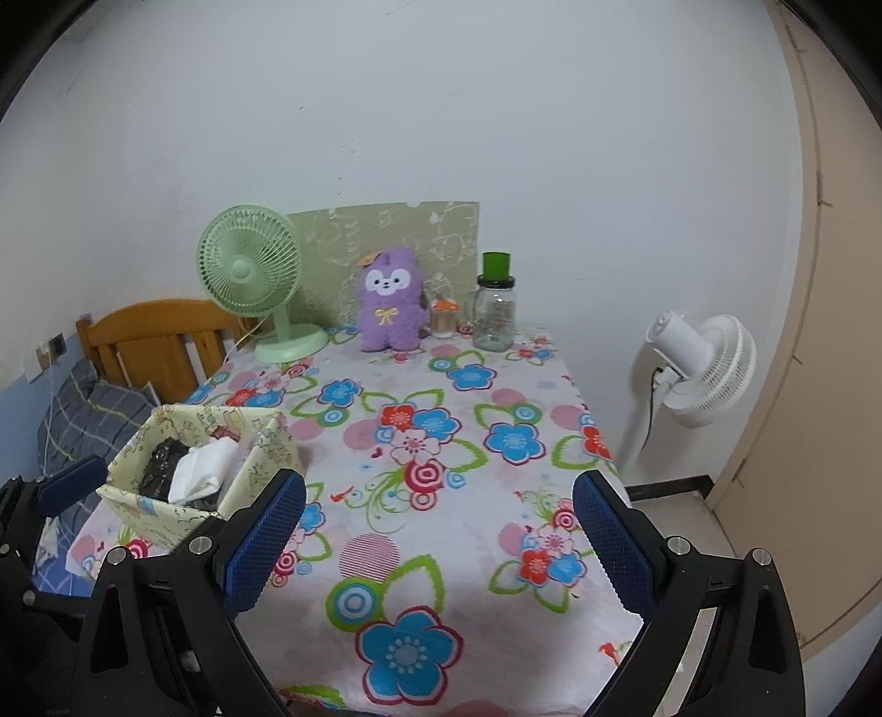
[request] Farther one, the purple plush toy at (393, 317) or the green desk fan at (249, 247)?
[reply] the purple plush toy
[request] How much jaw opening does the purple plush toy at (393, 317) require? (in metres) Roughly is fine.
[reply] 0.12 m
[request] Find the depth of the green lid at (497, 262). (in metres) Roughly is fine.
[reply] 0.58 m
